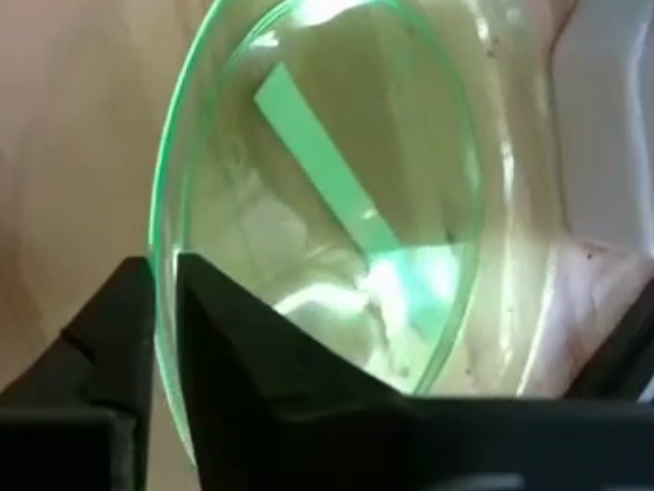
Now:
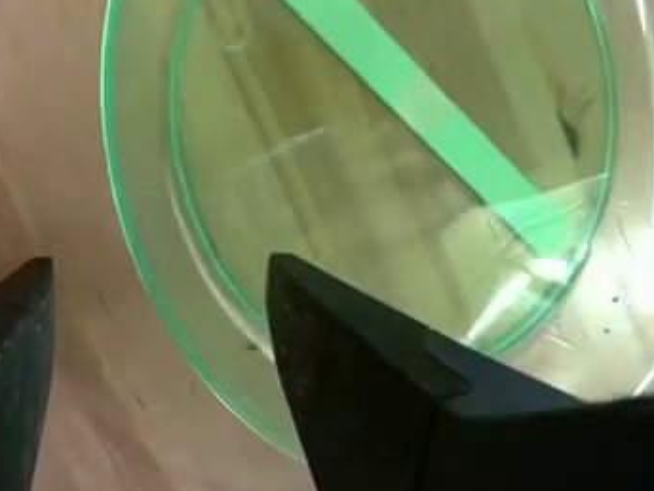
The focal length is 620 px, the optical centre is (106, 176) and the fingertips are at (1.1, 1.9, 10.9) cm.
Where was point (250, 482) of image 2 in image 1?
out of view
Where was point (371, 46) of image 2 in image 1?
[327, 162]
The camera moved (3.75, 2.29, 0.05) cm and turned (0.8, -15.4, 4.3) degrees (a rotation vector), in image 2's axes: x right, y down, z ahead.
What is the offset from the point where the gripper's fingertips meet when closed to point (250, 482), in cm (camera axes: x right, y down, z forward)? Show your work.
In image 1: out of view, so can't triangulate
Estimated depth: about 12.7 cm
Right of the camera = (x - centre x) * depth / focal length = (250 - 106) * 12.7 / 620 = 2.9 cm
Down from the camera = (y - centre y) * depth / focal length = (482 - 176) * 12.7 / 620 = 6.3 cm
From the fingertips = (right, down, depth) - fingertips = (2.9, 6.3, 12.7) - (1.1, 1.9, 10.9) = (1.8, 4.4, 1.8) cm
Would closing now pinch that exact spot? no
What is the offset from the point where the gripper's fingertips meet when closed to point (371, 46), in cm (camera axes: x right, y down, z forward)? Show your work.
In image 1: (327, 162)
Lens distortion: small
Corrected for the turn = (327, 162) rotated by (-0.8, 15.4, -4.3) degrees = (538, 143)
Shift in x = 538 - 371 = 167 px
Pixels from centre = 538 - 106 = 432 px
Depth = (focal length * move right - pixels from centre * move ahead) / shift = (620 * 3.75 - 432 * 0.05) / 167 = (2325 - 21.6) / 167 = 2303.4 / 167 = 13.8 cm
Right of the camera = (x - centre x) * depth / focal length = (371 - 106) * 13.8 / 620 = 5.9 cm
Down from the camera = (y - centre y) * depth / focal length = (46 - 176) * 13.8 / 620 = -2.9 cm
From the fingertips = (right, down, depth) - fingertips = (5.9, -2.9, 13.8) - (1.1, 1.9, 10.9) = (4.8, -4.8, 2.9) cm
Would closing now pinch that exact spot? no
